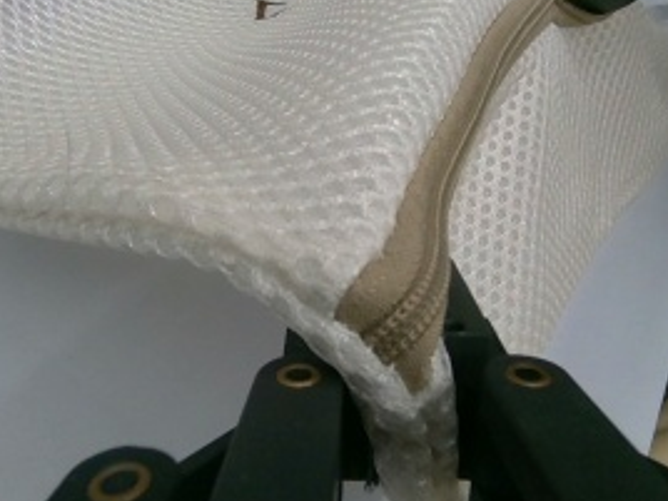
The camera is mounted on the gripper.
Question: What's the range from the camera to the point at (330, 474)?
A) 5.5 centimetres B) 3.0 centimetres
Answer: A)

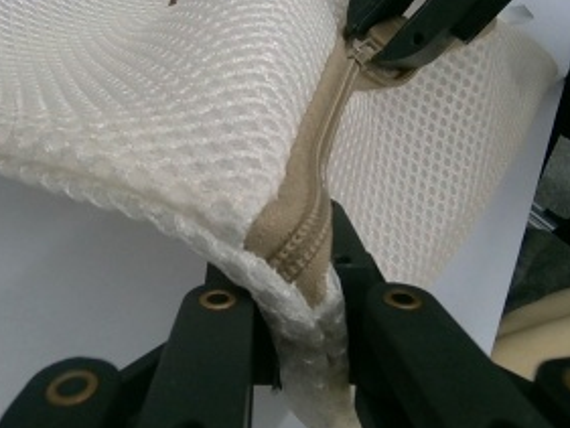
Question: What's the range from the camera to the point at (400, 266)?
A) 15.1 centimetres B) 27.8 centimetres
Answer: A)

